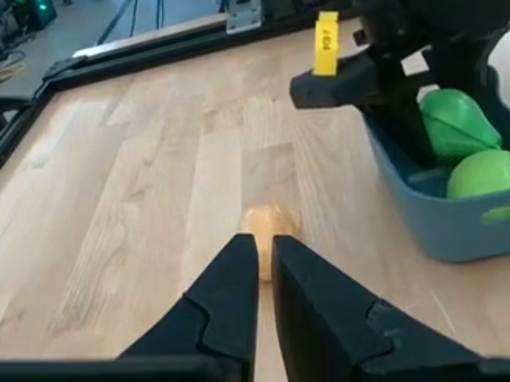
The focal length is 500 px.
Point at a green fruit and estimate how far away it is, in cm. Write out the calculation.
Pixel: (461, 131)
Endpoints: (427, 132), (482, 113)
Apparent size = √((482 − 427)² + (132 − 113)²) = 58 px
True size ≈ 3.6 cm
Depth = focal length × true size ÷ apparent size = 500 × 3.6 ÷ 58 = 31.0 cm
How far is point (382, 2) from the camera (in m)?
0.308
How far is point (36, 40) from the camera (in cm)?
416.3
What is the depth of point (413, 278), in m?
0.304
